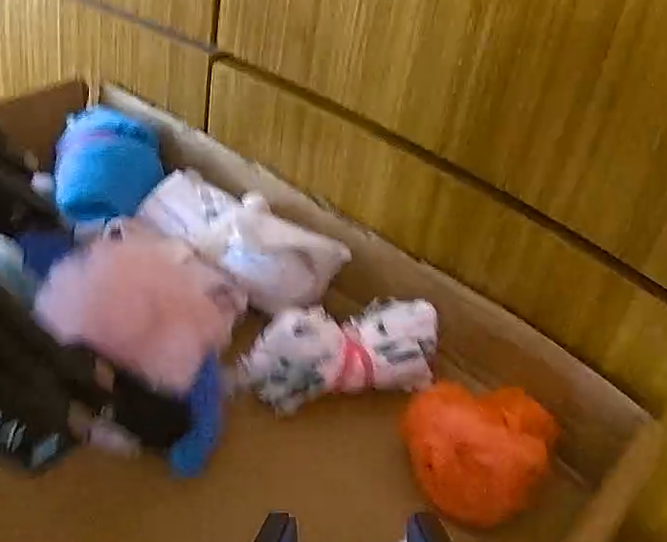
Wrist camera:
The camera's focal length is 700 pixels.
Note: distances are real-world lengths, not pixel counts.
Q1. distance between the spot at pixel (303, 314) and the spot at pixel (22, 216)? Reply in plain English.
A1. Straight line: 97 mm.

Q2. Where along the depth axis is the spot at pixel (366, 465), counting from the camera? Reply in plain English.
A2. That's 222 mm.

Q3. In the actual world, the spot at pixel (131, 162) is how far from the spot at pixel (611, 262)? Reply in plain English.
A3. Looks like 188 mm.

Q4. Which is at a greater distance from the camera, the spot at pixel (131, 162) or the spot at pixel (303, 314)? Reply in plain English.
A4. I'd go with the spot at pixel (131, 162).

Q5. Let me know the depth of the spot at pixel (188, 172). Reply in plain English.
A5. I'd say 294 mm.

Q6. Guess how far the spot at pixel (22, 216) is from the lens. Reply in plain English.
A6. 198 mm, roughly.

